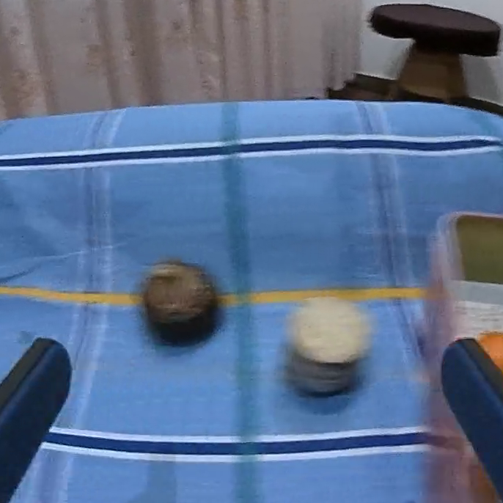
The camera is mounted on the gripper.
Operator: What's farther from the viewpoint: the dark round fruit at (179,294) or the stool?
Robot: stool
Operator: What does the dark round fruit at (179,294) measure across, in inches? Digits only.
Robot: 1.4
